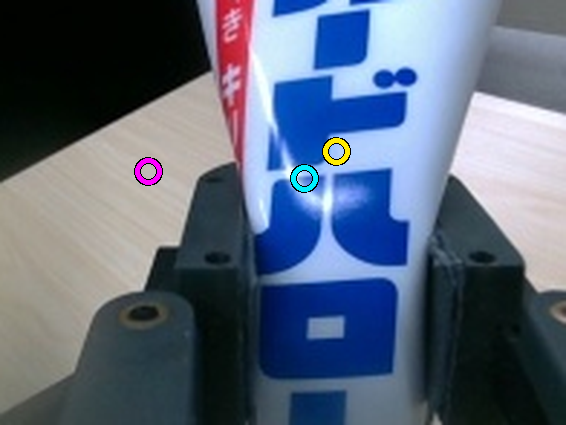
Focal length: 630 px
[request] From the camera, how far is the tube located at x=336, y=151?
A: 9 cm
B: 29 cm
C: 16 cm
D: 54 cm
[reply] A
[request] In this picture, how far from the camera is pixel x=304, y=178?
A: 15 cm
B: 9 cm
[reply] B
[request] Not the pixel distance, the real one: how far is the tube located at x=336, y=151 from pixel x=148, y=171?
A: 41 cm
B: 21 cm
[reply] A
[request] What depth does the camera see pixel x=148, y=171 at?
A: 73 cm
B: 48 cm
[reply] B
